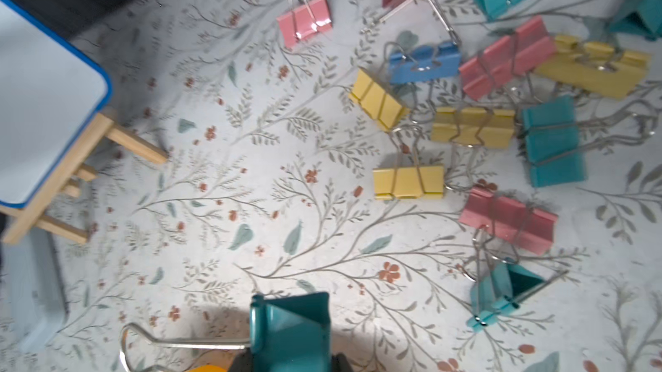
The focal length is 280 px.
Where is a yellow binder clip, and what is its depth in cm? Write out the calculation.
Position in the image: (417, 182)
Endpoints: (407, 125), (409, 198)
Size in the image = sqrt((409 - 407)^2 + (198 - 125)^2) = 73 px
Real size ≈ 6.0 cm
Depth = focal length * real size / size in the image = 280 * 6.0 / 73 = 23.0 cm
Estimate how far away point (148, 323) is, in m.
0.341
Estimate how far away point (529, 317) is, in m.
0.188
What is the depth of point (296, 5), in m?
0.303
